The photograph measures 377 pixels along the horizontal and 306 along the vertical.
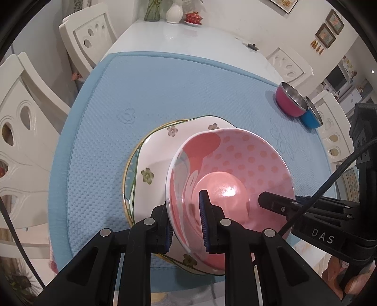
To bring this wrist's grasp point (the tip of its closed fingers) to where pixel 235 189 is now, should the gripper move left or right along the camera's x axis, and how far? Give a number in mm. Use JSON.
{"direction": "right", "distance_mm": 54}

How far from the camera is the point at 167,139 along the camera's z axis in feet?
0.528

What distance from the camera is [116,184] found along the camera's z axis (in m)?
0.167

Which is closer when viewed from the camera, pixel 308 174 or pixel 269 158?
pixel 269 158

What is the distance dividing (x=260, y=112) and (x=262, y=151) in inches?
8.93

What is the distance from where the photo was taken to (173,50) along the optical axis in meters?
0.355

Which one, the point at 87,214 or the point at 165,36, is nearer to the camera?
the point at 87,214

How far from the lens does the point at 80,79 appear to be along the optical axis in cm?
70.7

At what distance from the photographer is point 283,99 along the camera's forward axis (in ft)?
1.047

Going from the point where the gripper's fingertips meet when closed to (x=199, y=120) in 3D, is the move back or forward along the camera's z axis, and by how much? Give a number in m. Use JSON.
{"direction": "forward", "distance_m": 0.045}

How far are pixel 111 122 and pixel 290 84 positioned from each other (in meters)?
0.874

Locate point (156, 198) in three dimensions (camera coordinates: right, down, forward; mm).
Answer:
(-31, 42, 144)

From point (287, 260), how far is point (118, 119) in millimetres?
251

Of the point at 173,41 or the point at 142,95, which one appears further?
the point at 173,41

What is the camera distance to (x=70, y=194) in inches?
5.54

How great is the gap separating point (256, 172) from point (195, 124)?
91mm

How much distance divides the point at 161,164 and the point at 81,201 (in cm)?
11.9

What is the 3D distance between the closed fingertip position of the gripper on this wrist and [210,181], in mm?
33

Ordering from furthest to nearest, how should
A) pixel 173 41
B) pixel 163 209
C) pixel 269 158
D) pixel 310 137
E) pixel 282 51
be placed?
pixel 282 51 > pixel 173 41 > pixel 310 137 > pixel 269 158 > pixel 163 209

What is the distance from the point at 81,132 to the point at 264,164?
0.826 ft

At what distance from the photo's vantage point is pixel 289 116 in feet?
1.153

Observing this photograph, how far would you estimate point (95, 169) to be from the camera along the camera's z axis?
16.6cm

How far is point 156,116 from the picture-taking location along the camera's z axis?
0.733ft

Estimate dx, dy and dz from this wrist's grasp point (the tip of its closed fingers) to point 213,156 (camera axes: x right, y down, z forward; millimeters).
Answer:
(26, -36, 9)

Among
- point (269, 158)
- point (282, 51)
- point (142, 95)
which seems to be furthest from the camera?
point (282, 51)

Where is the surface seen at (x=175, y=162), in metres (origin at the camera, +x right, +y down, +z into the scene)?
(-0.007, 0.003, 0.093)

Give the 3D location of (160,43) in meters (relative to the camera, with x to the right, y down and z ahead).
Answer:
(-0.089, -0.377, 0.367)
